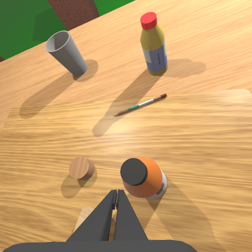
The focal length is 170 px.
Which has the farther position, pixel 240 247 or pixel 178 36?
pixel 178 36

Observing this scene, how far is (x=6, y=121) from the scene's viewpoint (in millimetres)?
513

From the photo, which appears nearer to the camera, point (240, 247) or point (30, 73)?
point (240, 247)

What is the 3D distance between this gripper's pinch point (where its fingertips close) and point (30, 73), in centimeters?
58.7

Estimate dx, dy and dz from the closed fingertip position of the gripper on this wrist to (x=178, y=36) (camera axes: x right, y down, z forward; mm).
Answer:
(147, -301, 282)

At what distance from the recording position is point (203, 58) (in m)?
0.387

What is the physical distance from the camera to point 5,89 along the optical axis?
58.6 cm

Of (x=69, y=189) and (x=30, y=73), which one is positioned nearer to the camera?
(x=69, y=189)

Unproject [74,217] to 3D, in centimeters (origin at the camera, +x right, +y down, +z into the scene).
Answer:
(-10.3, 18.2, 32.9)

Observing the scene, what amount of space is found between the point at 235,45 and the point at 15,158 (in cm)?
61.0

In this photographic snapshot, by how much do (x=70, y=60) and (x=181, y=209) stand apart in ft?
1.395

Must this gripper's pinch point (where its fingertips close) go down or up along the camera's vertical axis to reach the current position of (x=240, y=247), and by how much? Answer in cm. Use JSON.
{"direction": "down", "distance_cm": 11.2}

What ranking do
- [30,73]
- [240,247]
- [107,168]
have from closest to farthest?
[240,247], [107,168], [30,73]

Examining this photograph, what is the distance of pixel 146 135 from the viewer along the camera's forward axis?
0.352 meters

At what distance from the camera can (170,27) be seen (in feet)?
1.515

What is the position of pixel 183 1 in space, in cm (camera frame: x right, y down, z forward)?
(16.8, -36.7, 48.9)

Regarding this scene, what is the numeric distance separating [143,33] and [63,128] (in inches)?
11.52

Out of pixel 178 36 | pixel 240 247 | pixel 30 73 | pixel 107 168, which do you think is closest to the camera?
pixel 240 247

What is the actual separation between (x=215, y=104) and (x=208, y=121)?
0.137 feet

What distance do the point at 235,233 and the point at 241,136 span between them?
0.156 metres

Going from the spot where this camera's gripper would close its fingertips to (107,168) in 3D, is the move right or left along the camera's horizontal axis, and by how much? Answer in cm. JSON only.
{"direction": "left", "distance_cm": 3.0}

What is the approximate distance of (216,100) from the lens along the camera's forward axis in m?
0.337

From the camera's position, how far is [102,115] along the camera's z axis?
0.409m

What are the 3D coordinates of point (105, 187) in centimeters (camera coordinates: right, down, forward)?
(-4.2, 12.4, 33.5)

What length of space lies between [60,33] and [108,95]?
206mm

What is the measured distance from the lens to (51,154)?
409mm

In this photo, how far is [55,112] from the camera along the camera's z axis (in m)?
0.463
